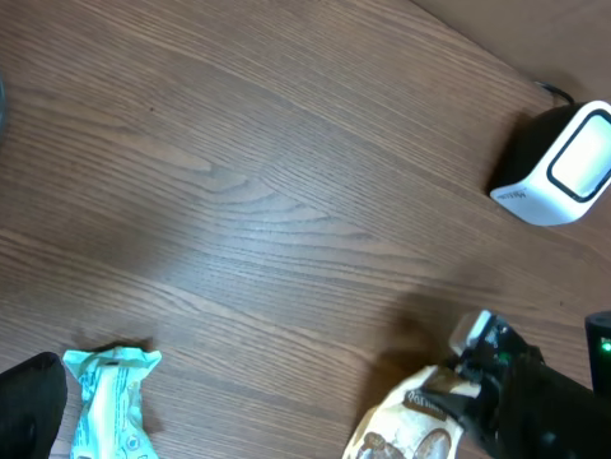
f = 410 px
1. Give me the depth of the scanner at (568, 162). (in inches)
17.7
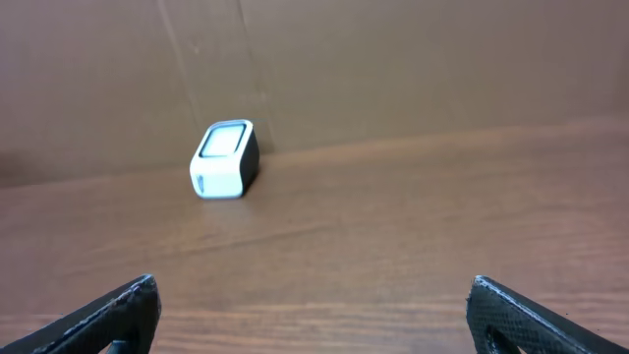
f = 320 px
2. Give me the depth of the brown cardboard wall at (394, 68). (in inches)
21.7
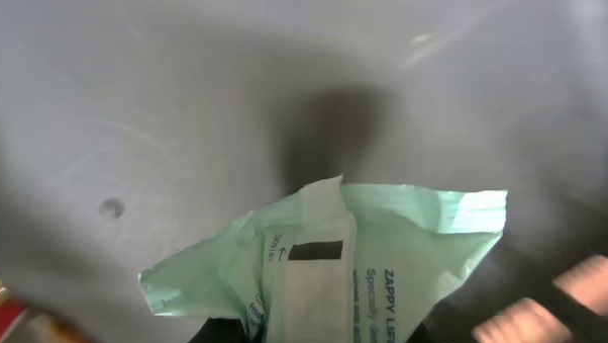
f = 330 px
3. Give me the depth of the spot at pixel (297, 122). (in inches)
4.2
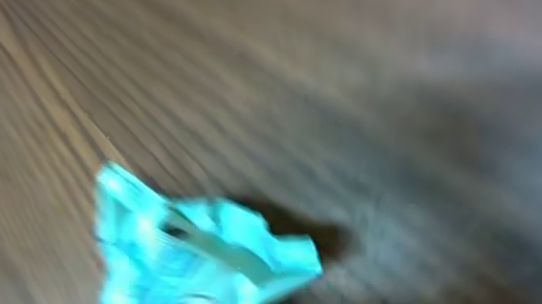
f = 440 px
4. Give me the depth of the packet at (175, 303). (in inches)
4.5
